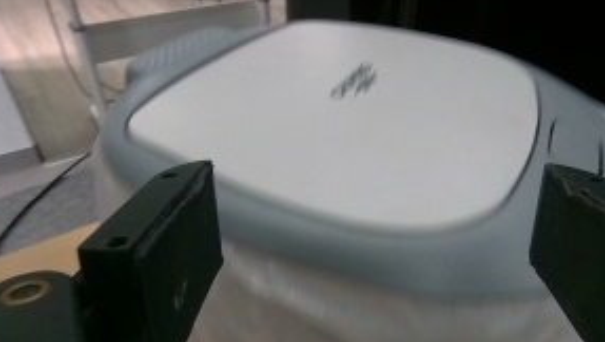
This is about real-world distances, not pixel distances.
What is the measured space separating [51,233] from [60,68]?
122.3 cm

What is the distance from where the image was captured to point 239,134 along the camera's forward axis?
0.567ft

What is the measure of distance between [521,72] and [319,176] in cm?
13.5

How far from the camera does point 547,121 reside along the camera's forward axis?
0.601ft

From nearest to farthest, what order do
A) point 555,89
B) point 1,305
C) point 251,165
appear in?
point 1,305 < point 251,165 < point 555,89

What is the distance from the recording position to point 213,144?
0.548 ft

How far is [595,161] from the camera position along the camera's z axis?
0.542ft

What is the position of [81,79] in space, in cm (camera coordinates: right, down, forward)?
(-101.5, -42.0, 225.0)

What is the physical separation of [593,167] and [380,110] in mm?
84

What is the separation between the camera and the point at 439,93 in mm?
200

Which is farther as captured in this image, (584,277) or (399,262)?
(399,262)

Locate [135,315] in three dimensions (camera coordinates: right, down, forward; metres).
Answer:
(-0.026, 0.023, 0.074)

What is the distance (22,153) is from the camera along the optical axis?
163.1 cm

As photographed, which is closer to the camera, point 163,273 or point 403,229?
point 163,273

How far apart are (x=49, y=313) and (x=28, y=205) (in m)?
1.656

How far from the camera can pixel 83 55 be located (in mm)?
1718

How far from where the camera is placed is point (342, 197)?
0.141m

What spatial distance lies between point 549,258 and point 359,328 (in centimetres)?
5.8

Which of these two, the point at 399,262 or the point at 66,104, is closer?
the point at 399,262

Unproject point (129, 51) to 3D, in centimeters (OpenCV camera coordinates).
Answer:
(-64.2, -44.5, 181.7)

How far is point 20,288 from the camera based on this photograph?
0.073 meters

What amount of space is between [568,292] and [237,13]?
2.038 meters

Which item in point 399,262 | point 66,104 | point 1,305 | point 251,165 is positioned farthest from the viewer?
point 66,104
